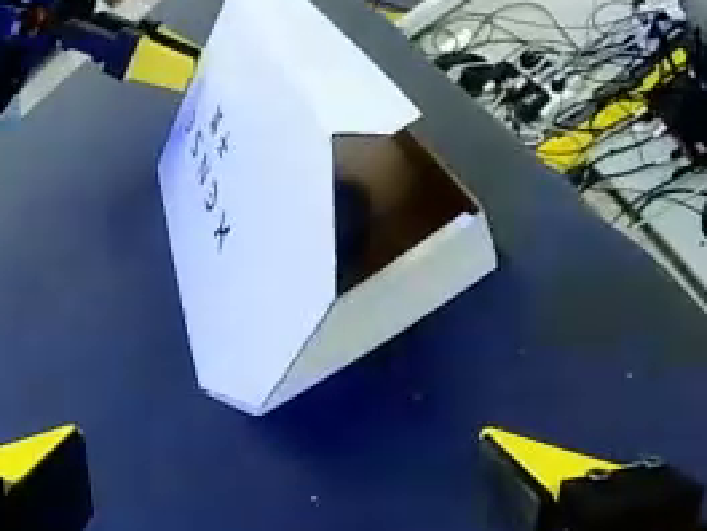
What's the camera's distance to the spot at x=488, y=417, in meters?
0.225 meters or so.
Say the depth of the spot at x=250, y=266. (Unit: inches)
Its depth is about 8.9 inches.
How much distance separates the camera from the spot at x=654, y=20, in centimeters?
It's roughly 122.3 centimeters from the lens.
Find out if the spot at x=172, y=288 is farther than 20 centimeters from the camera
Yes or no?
Yes.
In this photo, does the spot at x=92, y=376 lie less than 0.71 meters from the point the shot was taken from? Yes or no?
Yes.
